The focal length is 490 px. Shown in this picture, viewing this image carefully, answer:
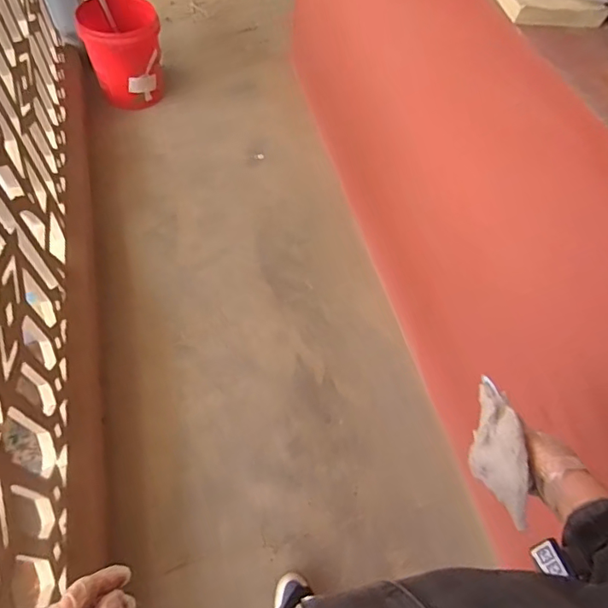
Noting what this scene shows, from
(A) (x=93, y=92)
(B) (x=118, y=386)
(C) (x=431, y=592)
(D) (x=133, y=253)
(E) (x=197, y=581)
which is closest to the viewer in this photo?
(C) (x=431, y=592)

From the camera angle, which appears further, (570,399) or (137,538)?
(137,538)

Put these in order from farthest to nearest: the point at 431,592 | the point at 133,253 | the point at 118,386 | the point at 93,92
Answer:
the point at 93,92 → the point at 133,253 → the point at 118,386 → the point at 431,592

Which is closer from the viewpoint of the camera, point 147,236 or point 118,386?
point 118,386

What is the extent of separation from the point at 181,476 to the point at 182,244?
3.069 ft

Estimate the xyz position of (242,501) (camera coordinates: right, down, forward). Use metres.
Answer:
(-0.181, 0.576, 1.470)

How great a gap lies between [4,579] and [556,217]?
1274 millimetres

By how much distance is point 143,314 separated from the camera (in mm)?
1731

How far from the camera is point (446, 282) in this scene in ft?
4.822

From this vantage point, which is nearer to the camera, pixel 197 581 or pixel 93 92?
pixel 197 581

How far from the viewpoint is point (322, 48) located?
2.096m

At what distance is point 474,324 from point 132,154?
5.859 ft

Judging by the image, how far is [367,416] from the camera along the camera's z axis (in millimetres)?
1613

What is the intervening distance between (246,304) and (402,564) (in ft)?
3.208

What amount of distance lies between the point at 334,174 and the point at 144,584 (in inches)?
67.86

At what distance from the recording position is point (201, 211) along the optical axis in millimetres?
2186

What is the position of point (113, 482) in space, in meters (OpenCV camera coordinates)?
(-0.547, 0.509, 1.440)

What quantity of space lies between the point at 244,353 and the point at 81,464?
0.585 meters

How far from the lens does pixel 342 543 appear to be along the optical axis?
144.1 centimetres

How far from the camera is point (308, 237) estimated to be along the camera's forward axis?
7.099 feet

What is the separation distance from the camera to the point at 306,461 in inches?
60.64

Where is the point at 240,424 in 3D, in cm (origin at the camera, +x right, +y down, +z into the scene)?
(-20.0, 37.7, 156.7)

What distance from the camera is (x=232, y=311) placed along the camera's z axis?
1802 millimetres
